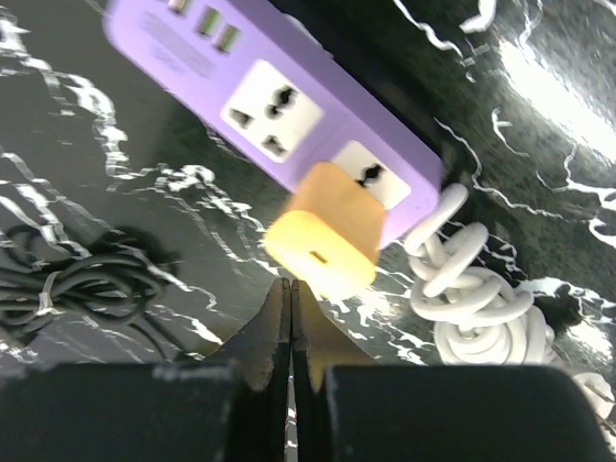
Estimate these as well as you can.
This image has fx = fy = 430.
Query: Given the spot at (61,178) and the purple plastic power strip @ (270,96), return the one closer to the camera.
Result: The purple plastic power strip @ (270,96) is nearer the lens.
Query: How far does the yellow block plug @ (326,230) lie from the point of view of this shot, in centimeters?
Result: Roughly 15.9 cm.
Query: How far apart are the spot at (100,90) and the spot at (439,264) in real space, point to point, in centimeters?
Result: Straight line: 20.4 cm.
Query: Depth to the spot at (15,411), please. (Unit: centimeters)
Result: Its depth is about 3.1 cm.
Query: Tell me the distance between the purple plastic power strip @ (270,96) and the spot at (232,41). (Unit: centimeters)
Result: It's about 2.6 cm.
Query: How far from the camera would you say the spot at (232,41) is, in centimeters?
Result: Depth: 17.1 cm.
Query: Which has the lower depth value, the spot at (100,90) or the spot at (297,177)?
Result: That would be the spot at (297,177).
